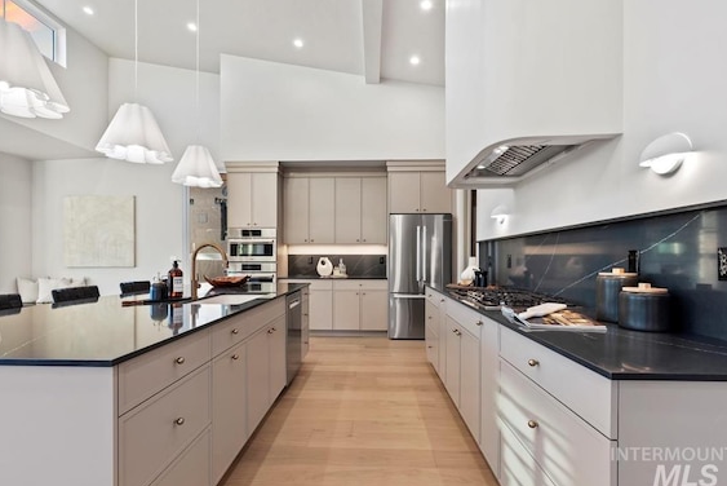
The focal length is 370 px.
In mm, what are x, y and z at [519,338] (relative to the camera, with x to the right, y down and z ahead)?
(637, 390, 1522)

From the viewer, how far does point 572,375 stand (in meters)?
1.11

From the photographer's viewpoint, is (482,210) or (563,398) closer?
(563,398)

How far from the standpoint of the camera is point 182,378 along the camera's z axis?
1400mm

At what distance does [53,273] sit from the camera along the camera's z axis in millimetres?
6148

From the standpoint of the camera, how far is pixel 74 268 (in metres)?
6.17

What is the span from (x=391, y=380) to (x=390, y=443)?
120 centimetres

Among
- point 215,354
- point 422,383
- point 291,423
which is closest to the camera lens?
point 215,354

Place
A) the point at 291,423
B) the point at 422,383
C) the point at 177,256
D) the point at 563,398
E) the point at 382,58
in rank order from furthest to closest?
the point at 177,256
the point at 382,58
the point at 422,383
the point at 291,423
the point at 563,398

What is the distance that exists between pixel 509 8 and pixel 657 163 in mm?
948

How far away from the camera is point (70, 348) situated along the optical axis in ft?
3.75

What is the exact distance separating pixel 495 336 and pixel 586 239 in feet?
2.78

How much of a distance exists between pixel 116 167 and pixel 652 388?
24.2 ft

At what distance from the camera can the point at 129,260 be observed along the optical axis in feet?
20.1

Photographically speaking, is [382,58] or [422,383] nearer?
[422,383]

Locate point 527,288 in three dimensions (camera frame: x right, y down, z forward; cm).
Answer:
(128, 36, 291)

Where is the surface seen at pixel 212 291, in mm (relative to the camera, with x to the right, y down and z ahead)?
(-1239, 399, 3001)

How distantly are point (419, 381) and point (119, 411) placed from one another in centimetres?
284

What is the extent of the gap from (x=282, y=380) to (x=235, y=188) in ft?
11.2

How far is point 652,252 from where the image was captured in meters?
1.64

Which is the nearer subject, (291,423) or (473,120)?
(473,120)

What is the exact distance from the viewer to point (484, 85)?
1919 mm

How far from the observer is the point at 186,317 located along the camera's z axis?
1.73m
